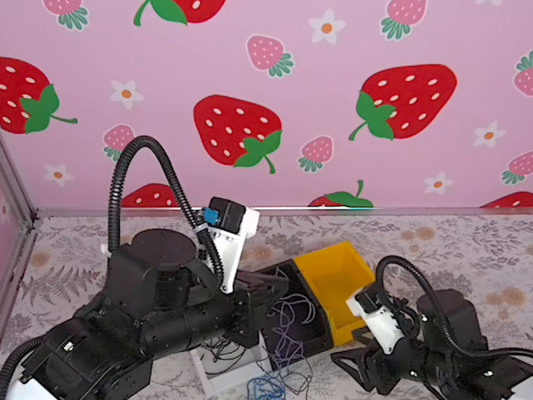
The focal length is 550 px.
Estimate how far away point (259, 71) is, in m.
1.02
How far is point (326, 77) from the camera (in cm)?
102.3
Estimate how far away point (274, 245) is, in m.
1.18
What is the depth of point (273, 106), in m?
1.08
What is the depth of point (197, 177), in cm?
119.4
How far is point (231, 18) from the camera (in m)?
0.94
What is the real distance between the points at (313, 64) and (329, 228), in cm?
35.3
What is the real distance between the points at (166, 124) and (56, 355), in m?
0.73
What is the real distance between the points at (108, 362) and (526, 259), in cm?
98.3
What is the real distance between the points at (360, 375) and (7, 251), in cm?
84.3
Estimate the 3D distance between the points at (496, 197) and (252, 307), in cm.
90.9
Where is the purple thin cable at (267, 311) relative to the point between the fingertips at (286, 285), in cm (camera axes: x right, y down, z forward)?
-2.2, 2.8, -2.9
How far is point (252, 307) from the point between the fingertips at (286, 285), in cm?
10.7
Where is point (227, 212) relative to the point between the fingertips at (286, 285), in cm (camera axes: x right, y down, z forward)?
-6.3, -7.6, -9.9
